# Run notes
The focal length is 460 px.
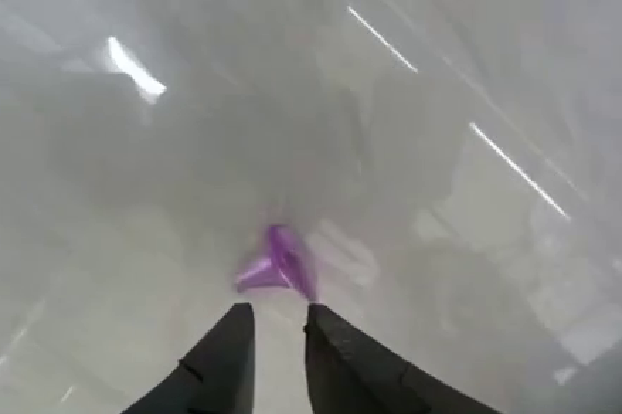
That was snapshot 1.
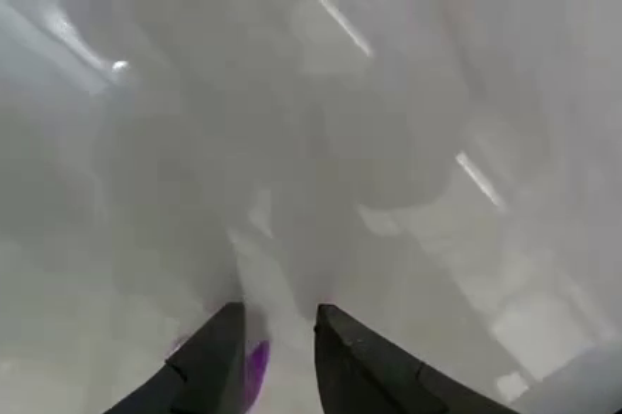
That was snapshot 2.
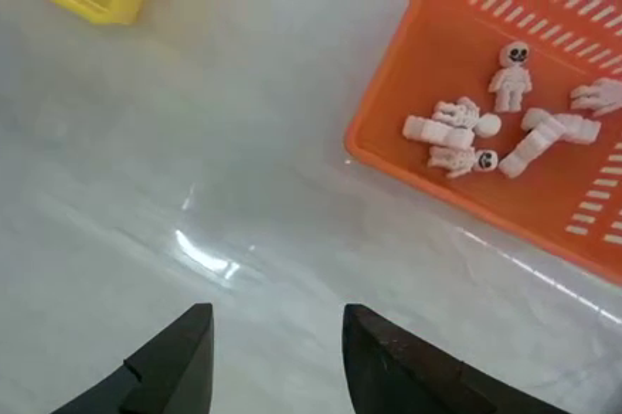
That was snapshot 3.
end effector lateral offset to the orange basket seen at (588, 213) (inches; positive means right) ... +7
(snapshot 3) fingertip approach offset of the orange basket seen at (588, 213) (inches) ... 6
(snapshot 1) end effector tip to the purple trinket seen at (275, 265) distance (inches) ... 1
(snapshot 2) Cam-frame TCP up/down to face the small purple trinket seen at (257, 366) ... down
